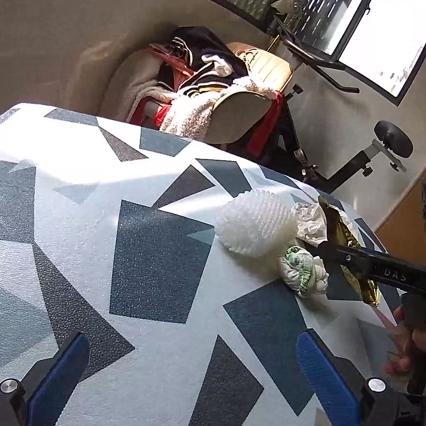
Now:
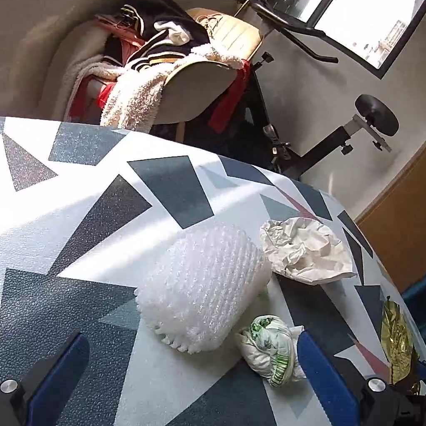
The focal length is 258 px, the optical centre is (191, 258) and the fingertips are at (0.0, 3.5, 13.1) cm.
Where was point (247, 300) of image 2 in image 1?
[282, 233]
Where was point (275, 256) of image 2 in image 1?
[301, 225]
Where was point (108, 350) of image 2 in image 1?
[193, 251]
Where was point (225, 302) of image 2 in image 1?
[270, 226]
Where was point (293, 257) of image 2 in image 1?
[312, 228]
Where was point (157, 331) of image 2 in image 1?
[225, 244]
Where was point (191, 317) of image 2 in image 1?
[251, 226]
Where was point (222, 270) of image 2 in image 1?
[267, 210]
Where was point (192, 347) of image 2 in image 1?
[250, 248]
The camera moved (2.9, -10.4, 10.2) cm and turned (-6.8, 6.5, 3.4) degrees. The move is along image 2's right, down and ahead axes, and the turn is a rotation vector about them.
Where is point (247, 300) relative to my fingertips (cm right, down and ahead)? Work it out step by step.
Match in image 1: (282, 233)
Lens distortion: small
Without the rotation = (282, 233) rotated by (6.8, -6.5, -3.4) degrees = (249, 198)
Parallax in y = 198 − 300 = -102 px
Pixels from centre = 198 − 258 = -60 px
Depth = (focal length × move down − pixels from centre × move ahead) / parallax = (258 × (-10.4) − (-60) × 10.2) / (-102) = (-2683.2 − (-612)) / (-102) = -2071.2 / (-102) = 20.3 cm
Right of the camera = (x − centre x) × depth / focal length = (247 − 191) × 20.3 / 258 = 4.4 cm
Down from the camera = (y − centre y) × depth / focal length = (300 − 258) × 20.3 / 258 = 3.3 cm
From the fingertips = (right, down, depth) − fingertips = (4.4, 3.3, 20.3) − (0.0, 3.5, 13.1) = (4.4, -0.2, 7.2) cm
Between the fingers? no
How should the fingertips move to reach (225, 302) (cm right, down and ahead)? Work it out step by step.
Match in image 1: (270, 226)
Lens distortion: small
Without the rotation = (270, 226) rotated by (6.8, -6.5, -3.4) degrees = (237, 192)
Parallax in y = 192 − 302 = -110 px
Pixels from centre = 192 − 258 = -66 px
Depth = (focal length × move down − pixels from centre × move ahead) / parallax = (258 × (-10.4) − (-66) × 10.2) / (-110) = (-2683.2 − (-673.2)) / (-110) = -2010 / (-110) = 18.3 cm
Right of the camera = (x − centre x) × depth / focal length = (225 − 191) × 18.3 / 258 = 2.4 cm
Down from the camera = (y − centre y) × depth / focal length = (302 − 258) × 18.3 / 258 = 3.1 cm
From the fingertips = (right, down, depth) − fingertips = (2.4, 3.1, 18.3) − (0.0, 3.5, 13.1) = (2.4, -0.4, 5.2) cm
Between the fingers? no
